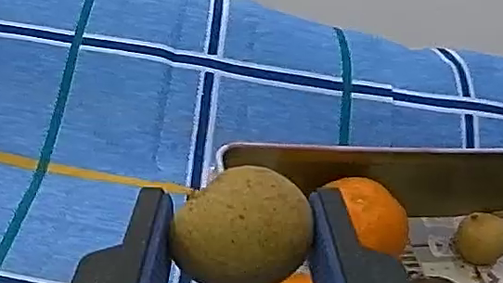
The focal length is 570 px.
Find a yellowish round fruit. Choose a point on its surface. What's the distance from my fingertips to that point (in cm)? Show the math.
Where the fingertips would meet: at (238, 216), depth ≈ 12.9 cm
Yellowish round fruit: at (240, 233), depth ≈ 10.3 cm
Ahead = object depth − fingertip depth = 10.3 − 12.9 = -2.6 cm
Right of the fingertips ≈ 0.0 cm
Down from the fingertips ≈ -0.4 cm
Distance = √(ahead² + right² + down²) = √((-2.6)² + 0.0² + (-0.4)²) = 2.6 cm
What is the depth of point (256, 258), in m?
0.103
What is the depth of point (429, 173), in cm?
26.7
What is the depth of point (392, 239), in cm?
22.5
